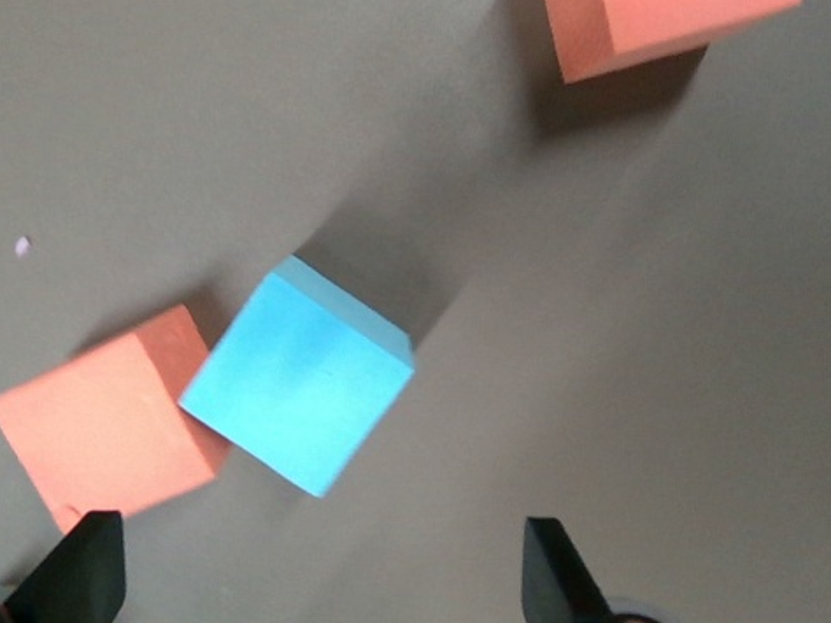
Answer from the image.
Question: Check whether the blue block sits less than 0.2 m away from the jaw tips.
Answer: yes

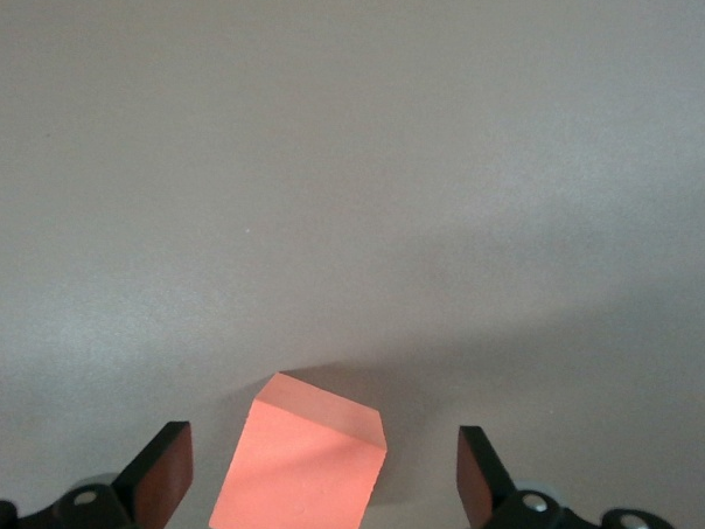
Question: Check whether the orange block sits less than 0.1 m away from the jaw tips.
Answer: yes

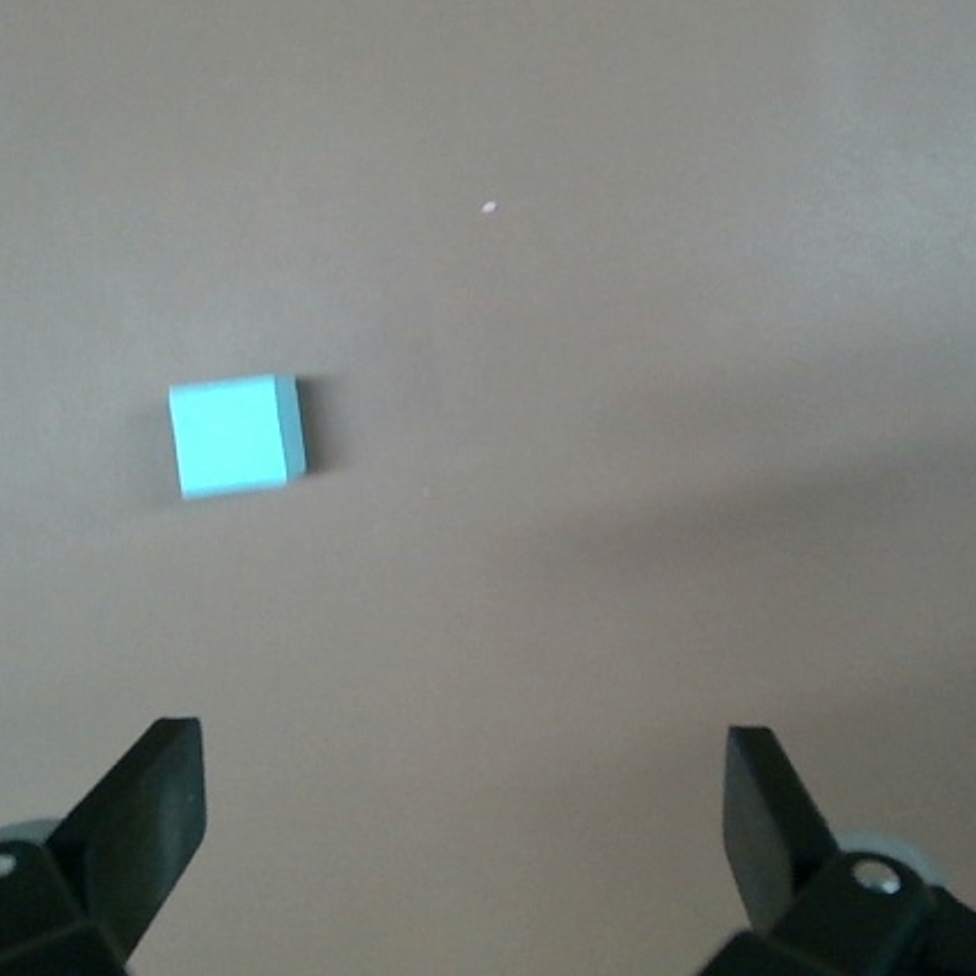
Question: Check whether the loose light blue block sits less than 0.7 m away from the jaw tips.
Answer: yes

